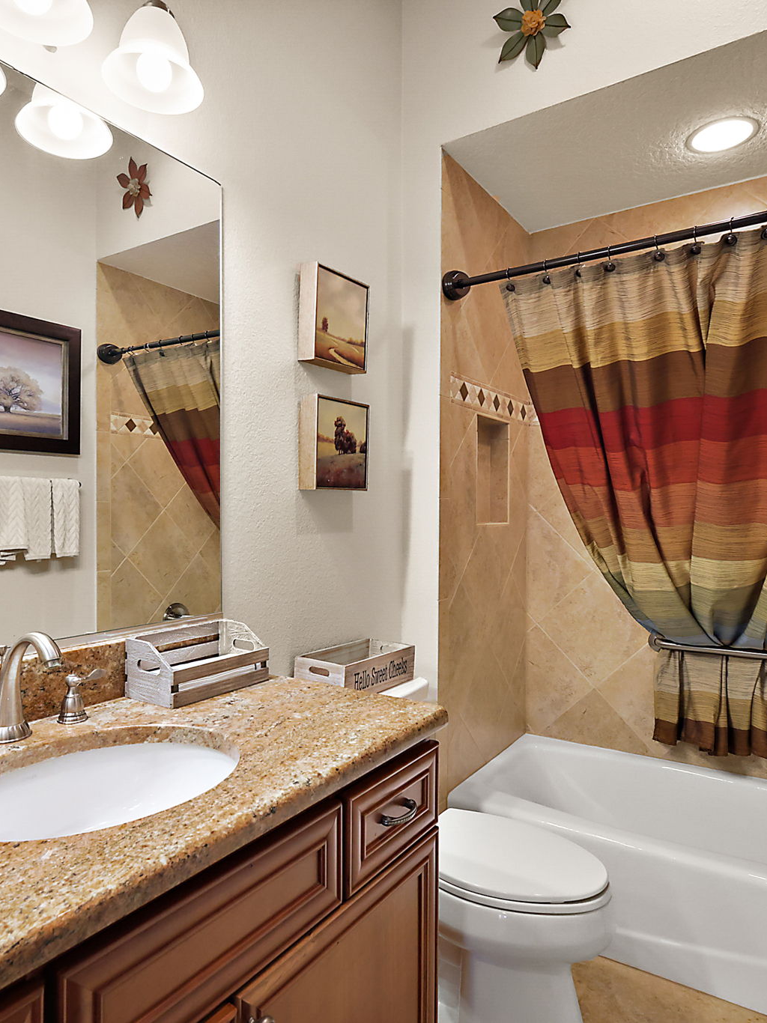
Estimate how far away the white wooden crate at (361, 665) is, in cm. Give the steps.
Endpoints: (294, 658), (414, 675)
Physical size ~ 30.9 cm
Apparent size = sqrt((414 - 294)**2 + (675 - 658)**2) = 121 px
Focal length ~ 670 px
Distance = focal length * physical size / apparent size = 670 * 30.9 / 121 = 171.1 cm
